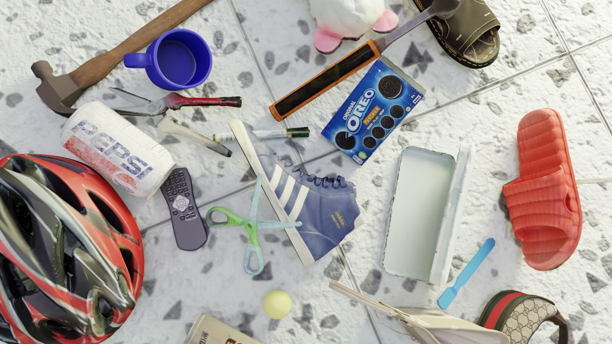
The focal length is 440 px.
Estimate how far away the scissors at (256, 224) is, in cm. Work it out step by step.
Edges: (208, 209), (260, 273)
Physical size across the view ≈ 11.2 cm
Size in pixels = √((260 − 208)² + (273 − 209)²) = 82 px
Distance from the camera = focal length × physical size / size in pixels = 440 × 11.2 / 82 = 60.1 cm
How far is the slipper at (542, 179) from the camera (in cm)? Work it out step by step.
Edges: (523, 116), (557, 267)
Physical size across the view ≈ 23.0 cm
Size in pixels = √((557 − 523)² + (267 − 116)²) = 155 px
Distance from the camera = focal length × physical size / size in pixels = 440 × 23.0 / 155 = 65.3 cm
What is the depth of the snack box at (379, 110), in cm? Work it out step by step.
Edges: (405, 72), (340, 149)
Physical size across the view ≈ 14.5 cm
Size in pixels = √((405 − 340)² + (149 − 72)²) = 101 px
Distance from the camera = focal length × physical size / size in pixels = 440 × 14.5 / 101 = 63.2 cm
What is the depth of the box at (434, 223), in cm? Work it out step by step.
Edges: (462, 144), (431, 284)
Physical size across the view ≈ 21.5 cm
Size in pixels = √((462 − 431)² + (284 − 144)²) = 143 px
Distance from the camera = focal length × physical size / size in pixels = 440 × 21.5 / 143 = 66.2 cm
